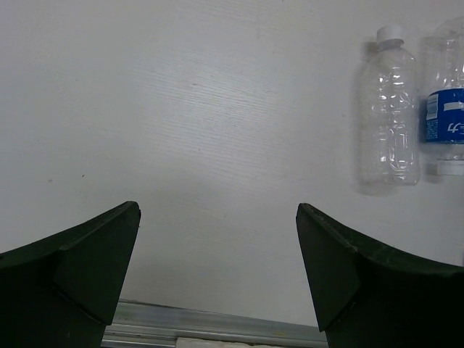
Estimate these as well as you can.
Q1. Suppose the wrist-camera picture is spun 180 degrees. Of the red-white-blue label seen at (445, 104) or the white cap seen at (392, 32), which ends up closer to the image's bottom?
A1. the white cap

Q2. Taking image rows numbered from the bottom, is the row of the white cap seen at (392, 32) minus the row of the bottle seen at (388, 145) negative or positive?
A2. positive

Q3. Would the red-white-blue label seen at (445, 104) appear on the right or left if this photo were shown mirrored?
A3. left

